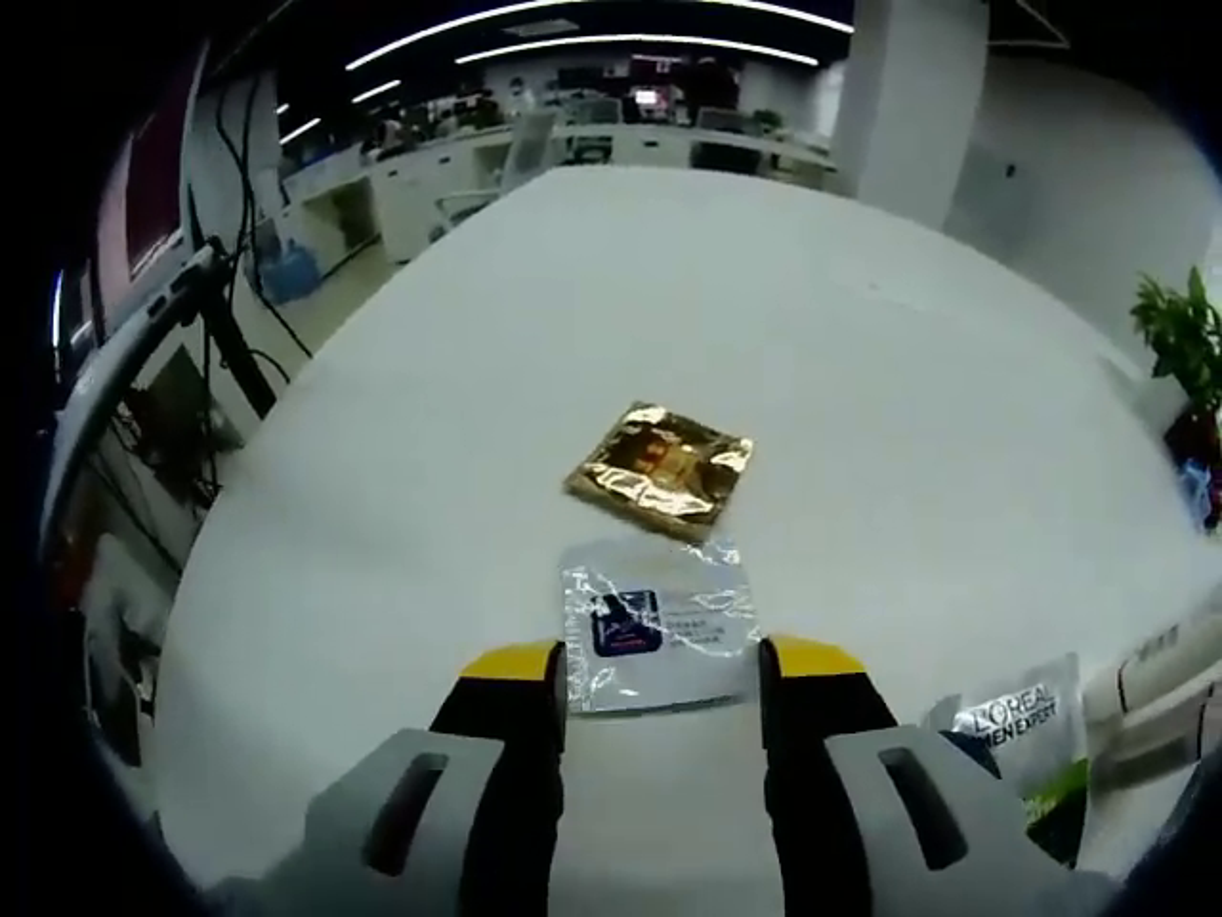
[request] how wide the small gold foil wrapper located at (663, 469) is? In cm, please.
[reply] 6.1
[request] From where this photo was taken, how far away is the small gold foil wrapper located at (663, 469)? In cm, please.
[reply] 17.5
